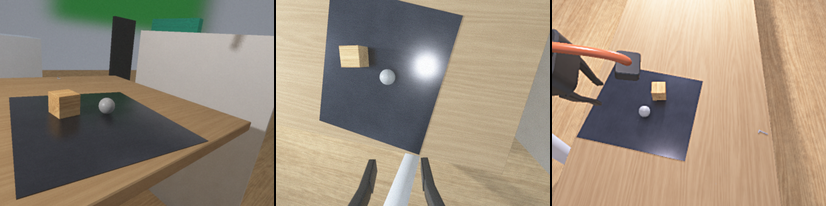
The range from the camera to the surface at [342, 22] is 16.4 inches.
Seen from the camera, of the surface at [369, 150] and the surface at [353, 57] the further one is the surface at [369, 150].
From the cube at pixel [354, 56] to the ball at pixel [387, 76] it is 3.6 inches.
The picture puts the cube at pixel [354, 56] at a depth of 15.0 inches.
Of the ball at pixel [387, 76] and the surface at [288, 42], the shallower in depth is the ball at pixel [387, 76].
